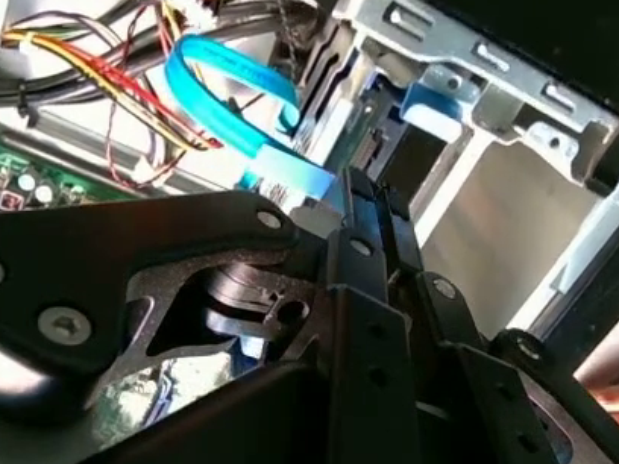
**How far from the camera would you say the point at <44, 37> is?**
About 24.1 centimeters from the camera.

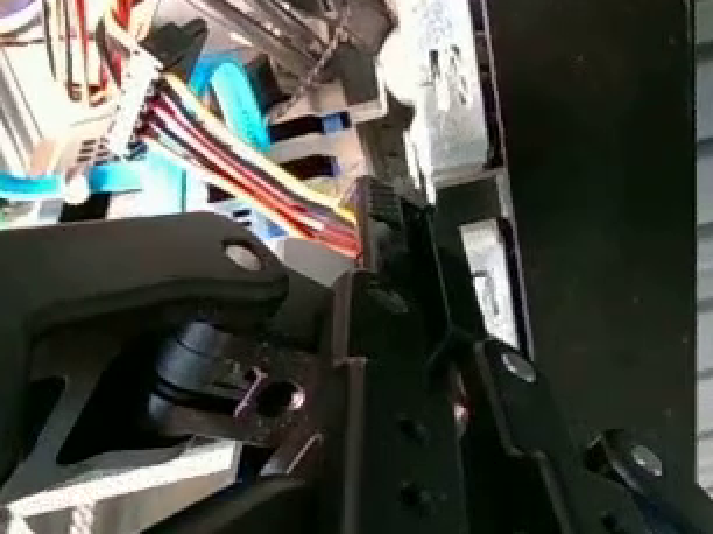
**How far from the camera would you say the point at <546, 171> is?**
About 17.0 centimeters from the camera.

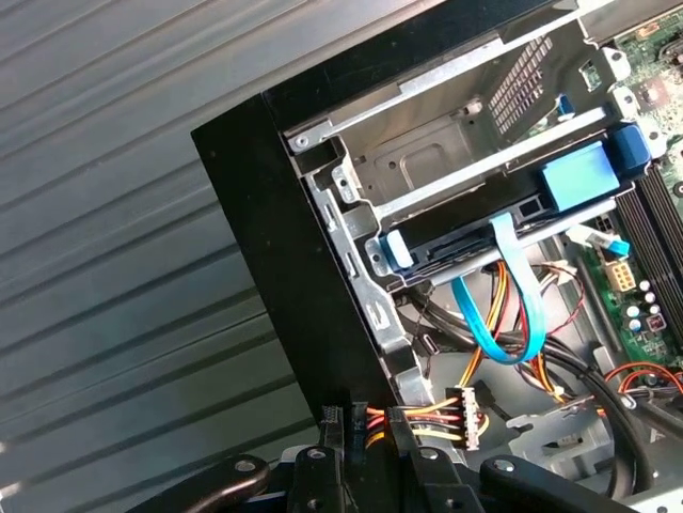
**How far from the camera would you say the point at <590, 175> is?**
About 17.5 centimeters from the camera.

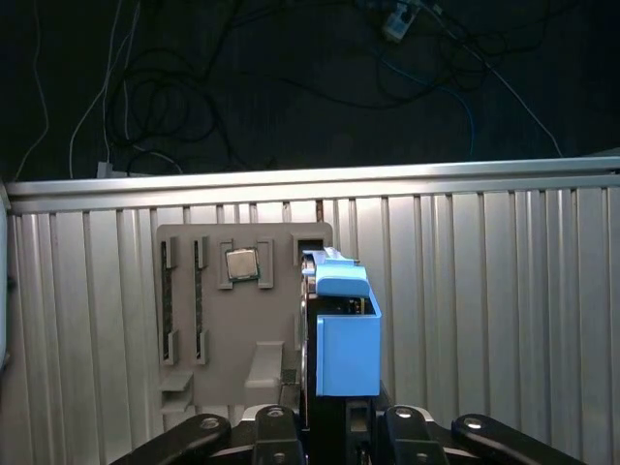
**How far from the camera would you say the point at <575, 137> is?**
About 132.9 centimeters from the camera.

